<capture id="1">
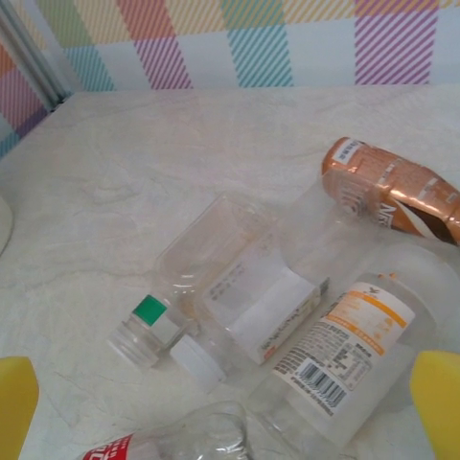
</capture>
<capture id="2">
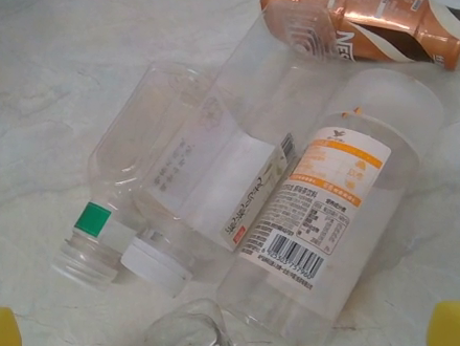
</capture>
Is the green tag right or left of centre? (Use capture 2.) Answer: Left.
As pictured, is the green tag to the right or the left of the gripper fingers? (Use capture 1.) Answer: Left.
